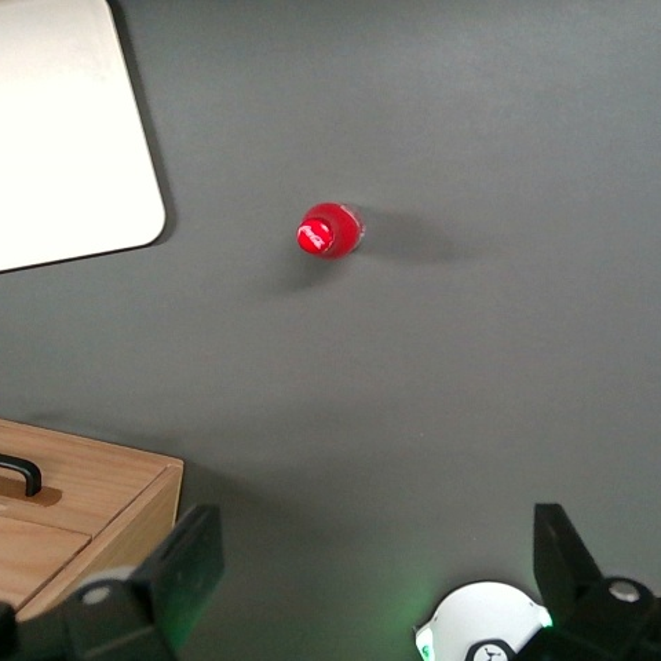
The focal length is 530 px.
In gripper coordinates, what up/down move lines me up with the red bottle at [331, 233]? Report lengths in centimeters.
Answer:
9.6 cm up
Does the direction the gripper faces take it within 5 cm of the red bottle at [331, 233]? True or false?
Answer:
false
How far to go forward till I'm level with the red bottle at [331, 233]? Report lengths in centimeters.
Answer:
approximately 27.7 cm
